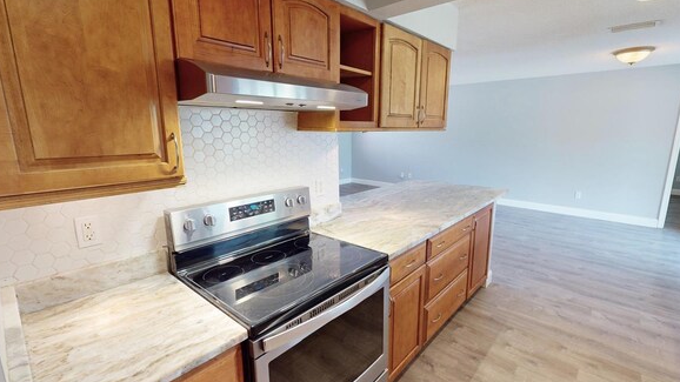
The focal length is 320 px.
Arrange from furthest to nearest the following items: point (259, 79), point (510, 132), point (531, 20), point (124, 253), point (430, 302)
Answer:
point (510, 132), point (531, 20), point (430, 302), point (124, 253), point (259, 79)

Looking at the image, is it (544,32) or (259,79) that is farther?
(544,32)

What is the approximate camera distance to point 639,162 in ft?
15.2

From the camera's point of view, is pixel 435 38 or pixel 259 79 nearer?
pixel 259 79

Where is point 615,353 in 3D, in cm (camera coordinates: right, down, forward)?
(186, 109, 214)

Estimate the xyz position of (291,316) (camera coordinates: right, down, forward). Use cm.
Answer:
(-16, 43, 110)

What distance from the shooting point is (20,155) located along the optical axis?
809 mm

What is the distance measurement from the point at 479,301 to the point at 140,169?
274 cm

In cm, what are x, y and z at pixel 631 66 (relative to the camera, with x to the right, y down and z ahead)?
(402, -172, 438)

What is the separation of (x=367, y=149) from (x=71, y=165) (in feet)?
23.6

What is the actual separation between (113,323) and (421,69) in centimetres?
216

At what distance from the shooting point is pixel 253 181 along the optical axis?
169 cm

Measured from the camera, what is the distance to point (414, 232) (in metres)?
1.83

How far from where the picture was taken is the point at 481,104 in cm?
594

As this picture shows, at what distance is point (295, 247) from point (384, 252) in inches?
17.8

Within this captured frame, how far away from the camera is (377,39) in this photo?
1.83 metres

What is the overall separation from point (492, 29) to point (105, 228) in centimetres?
315

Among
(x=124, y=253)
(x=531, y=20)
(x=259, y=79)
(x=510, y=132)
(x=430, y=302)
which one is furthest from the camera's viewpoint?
(x=510, y=132)

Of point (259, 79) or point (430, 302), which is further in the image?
point (430, 302)

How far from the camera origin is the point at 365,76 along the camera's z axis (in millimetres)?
1891

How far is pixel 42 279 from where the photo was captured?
3.66 feet

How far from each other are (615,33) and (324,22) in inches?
117

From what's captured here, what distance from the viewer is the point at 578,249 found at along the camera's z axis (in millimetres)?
3888
